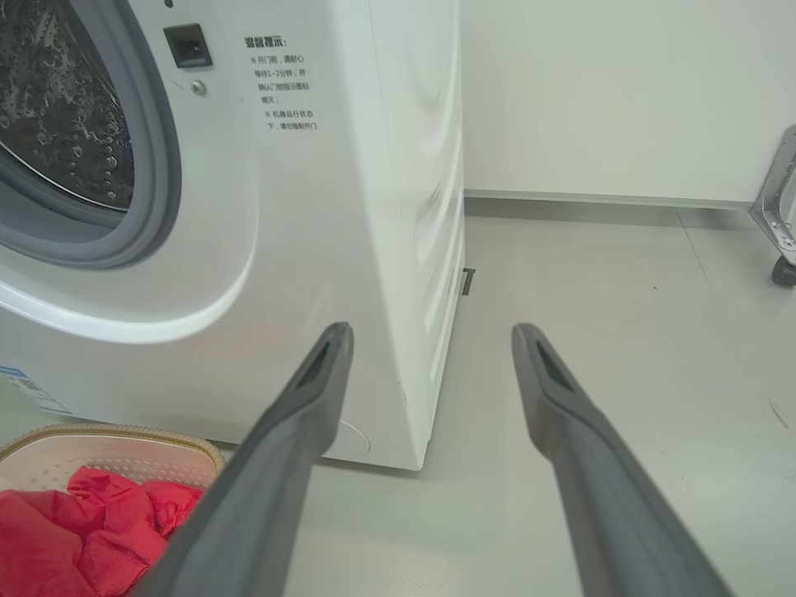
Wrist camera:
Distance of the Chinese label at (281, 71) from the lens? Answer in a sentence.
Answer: The Chinese label at (281, 71) is at a depth of 8.2 inches.
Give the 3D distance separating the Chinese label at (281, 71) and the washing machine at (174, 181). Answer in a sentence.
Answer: The estimated distance from the washing machine at (174, 181) to the Chinese label at (281, 71) is 5.3 inches.
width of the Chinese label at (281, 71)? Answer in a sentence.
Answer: The true width of the Chinese label at (281, 71) is 1.3 inches.
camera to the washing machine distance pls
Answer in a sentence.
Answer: From the lens, the washing machine is about 11.4 inches away.
